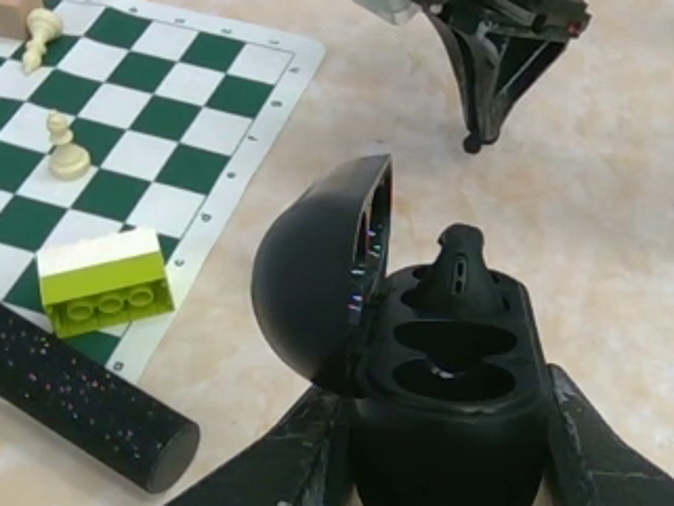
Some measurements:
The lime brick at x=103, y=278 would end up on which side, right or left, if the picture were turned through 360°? Left
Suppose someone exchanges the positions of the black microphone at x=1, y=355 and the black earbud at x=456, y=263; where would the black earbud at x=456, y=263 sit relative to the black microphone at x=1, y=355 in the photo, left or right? Left
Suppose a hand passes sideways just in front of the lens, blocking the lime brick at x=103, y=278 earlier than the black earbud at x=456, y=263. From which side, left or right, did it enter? Left
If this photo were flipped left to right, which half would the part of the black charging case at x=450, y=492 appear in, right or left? Left
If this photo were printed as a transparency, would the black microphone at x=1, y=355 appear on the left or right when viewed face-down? Right
